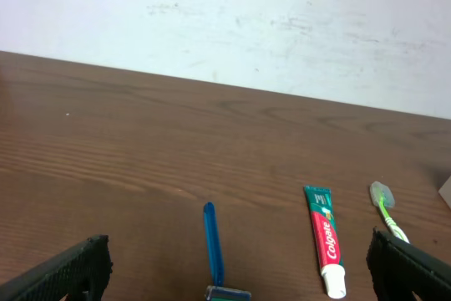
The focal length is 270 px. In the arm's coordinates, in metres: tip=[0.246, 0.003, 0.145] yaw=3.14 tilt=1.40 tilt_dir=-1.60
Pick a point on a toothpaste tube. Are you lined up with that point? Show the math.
Toothpaste tube: at (318, 195)
Where the gripper would land, going straight down: below the image
Error right in the image ≈ 0.130 m
Error up in the image ≈ 0.185 m
Image right, in the arm's axes = (cos(yaw), sin(yaw)) = (cos(3.14), sin(3.14)) = (-1.000, 0.002)
Image up, in the arm's axes = (-sin(yaw), cos(yaw)) = (-0.002, -1.000)
Move = error right * image right + error up * image up = 0.130 * (-1.000, 0.002) + 0.185 * (-0.002, -1.000) = (-0.130, -0.185) m
New position = tip + move = (0.246, 0.003) + (-0.130, -0.185) = (0.116, -0.182) m
Distance to move = sqrt((-0.130)^2 + (-0.185)^2) = 0.226 m
Lined up (within 0.02 m)? 0.226 >= 0.02, so no
